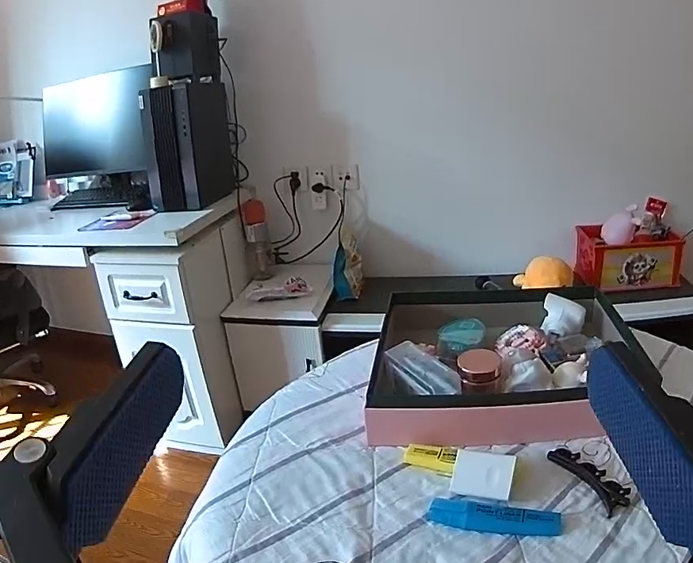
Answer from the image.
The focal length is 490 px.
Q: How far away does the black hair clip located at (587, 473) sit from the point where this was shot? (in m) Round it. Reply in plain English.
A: The black hair clip located at (587, 473) sits 0.4 m from the camera.
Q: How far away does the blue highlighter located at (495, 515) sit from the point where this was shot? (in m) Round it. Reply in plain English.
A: The blue highlighter located at (495, 515) sits 0.3 m from the camera.
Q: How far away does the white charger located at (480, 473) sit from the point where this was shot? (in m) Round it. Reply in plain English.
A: The white charger located at (480, 473) sits 0.4 m from the camera.
